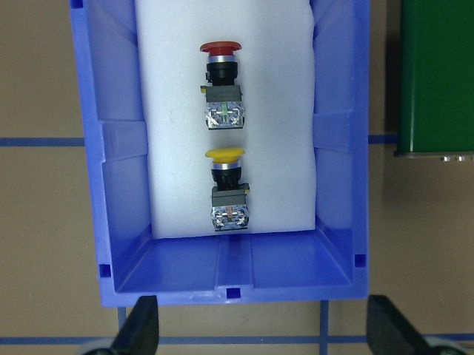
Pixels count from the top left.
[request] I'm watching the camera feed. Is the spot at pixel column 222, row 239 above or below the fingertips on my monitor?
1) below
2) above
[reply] 2)
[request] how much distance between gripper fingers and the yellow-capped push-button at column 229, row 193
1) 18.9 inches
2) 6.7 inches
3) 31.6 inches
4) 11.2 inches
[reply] 2)
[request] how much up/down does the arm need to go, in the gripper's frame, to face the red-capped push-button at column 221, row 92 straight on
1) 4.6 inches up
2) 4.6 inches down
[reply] 1)
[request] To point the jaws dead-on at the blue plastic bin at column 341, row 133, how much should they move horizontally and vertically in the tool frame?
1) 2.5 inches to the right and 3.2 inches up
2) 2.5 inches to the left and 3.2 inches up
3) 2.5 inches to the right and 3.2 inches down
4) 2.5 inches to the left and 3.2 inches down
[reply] 1)
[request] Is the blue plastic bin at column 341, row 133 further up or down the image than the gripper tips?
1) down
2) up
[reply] 2)
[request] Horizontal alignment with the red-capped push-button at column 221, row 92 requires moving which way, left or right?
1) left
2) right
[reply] 1)
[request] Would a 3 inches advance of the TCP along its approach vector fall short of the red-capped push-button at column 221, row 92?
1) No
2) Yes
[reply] 2)
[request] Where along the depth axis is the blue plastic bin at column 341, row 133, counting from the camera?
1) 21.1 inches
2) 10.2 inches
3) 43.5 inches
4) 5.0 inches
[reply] 2)
